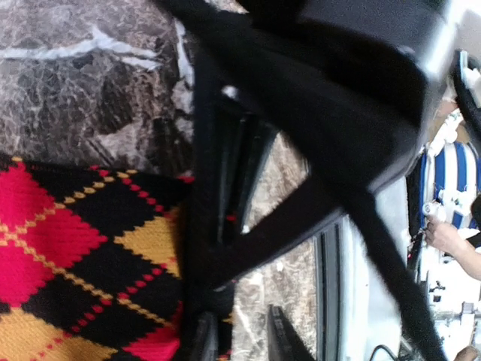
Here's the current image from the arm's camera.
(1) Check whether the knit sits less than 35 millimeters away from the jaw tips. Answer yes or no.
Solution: no
